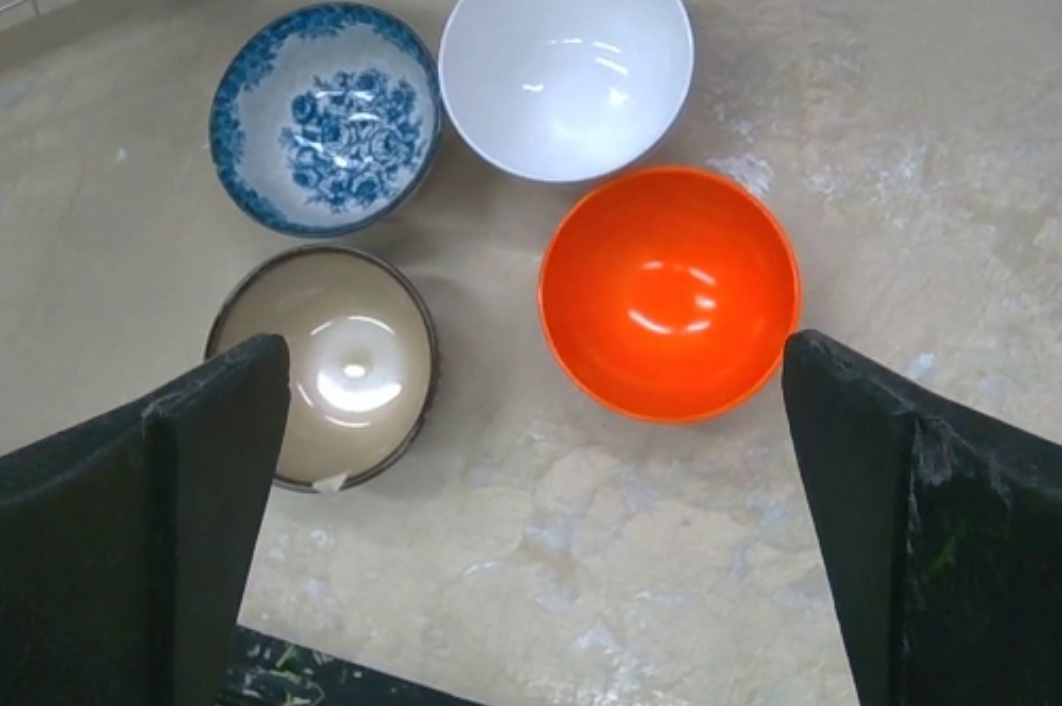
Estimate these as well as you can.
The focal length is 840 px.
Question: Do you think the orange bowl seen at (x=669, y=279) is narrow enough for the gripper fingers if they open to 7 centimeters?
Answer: no

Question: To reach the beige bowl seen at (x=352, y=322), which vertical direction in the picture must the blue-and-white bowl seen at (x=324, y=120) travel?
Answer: down

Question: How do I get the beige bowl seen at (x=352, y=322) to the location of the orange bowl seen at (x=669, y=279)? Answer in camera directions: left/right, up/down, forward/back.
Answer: right by 15.8 centimeters / up by 2.2 centimeters / back by 2.7 centimeters

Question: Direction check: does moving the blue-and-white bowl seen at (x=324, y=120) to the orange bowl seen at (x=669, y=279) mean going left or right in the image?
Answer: right

